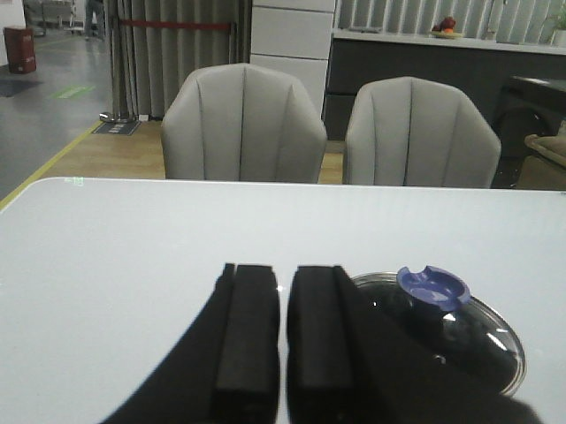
Depth estimate for the point at column 276, row 194, please. In inches, please. Leave out the unit.
Answer: 33.7
Depth estimate for the point at column 65, row 314, please. In inches, please. Leave out the unit.
Answer: 19.7
Depth estimate for the point at column 378, row 174, please. In inches, please. Leave out the unit.
Answer: 54.1
